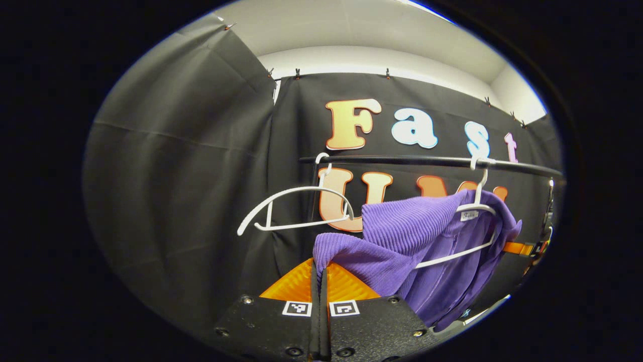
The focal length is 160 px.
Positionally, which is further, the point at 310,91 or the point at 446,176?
the point at 310,91

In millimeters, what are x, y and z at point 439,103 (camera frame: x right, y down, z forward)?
(633, -483, 571)

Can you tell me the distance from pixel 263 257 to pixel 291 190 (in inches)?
25.05

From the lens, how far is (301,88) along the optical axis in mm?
783

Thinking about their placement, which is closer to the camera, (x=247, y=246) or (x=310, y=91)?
(x=247, y=246)

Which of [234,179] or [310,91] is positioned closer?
[234,179]

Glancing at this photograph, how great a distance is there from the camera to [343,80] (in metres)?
0.726

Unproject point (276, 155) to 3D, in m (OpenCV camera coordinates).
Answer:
(-0.226, -0.154, 0.771)

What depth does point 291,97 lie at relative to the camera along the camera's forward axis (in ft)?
2.575

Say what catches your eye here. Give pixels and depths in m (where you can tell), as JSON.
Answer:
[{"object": "empty white hanger", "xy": [296, 206]}, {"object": "dark rail", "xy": [427, 162], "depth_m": 0.237}, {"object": "orange strap", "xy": [517, 248]}]

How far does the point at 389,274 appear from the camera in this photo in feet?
0.428

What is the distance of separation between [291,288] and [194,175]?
19.38 inches

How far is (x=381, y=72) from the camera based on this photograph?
686 millimetres

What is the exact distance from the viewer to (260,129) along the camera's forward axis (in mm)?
703

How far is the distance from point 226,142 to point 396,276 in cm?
64.4

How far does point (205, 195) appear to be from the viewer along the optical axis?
423 millimetres

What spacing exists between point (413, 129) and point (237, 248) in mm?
985

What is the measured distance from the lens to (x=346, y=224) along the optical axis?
66.6cm
